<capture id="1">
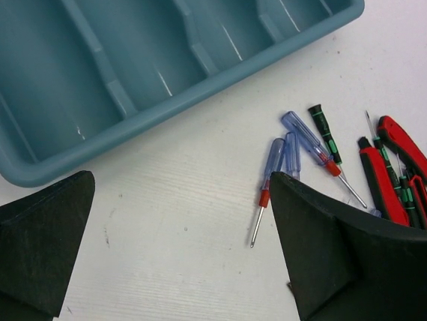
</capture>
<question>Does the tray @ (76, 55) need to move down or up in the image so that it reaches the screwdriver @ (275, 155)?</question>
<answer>down</answer>
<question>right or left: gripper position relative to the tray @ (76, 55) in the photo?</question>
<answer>right</answer>
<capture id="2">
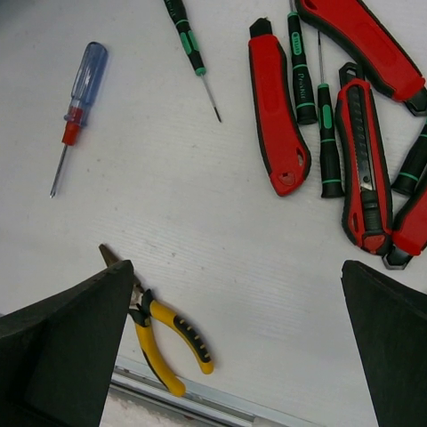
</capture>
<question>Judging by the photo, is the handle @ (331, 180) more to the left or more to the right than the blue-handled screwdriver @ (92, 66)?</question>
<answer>right</answer>
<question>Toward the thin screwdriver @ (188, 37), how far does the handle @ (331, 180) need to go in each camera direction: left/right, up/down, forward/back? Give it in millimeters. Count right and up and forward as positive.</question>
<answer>-122, +133, +29</answer>
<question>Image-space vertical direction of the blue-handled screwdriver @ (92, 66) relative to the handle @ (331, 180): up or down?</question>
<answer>up</answer>
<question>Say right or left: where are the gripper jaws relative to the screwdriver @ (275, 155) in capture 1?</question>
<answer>left</answer>
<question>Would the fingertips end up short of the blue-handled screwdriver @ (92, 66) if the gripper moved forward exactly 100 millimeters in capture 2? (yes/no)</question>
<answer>Yes</answer>
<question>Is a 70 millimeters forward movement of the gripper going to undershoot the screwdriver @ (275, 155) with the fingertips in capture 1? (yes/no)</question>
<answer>Yes</answer>
